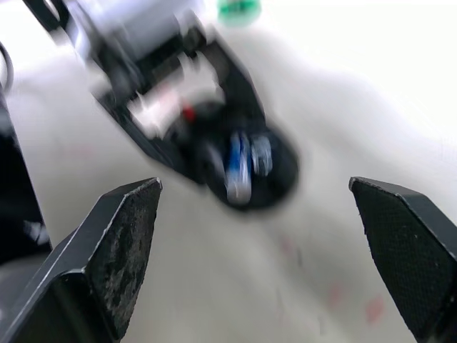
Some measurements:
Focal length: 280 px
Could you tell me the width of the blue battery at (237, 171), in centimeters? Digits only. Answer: 1.5
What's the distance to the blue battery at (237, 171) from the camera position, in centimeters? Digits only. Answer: 16.6
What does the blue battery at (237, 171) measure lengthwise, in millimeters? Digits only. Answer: 45
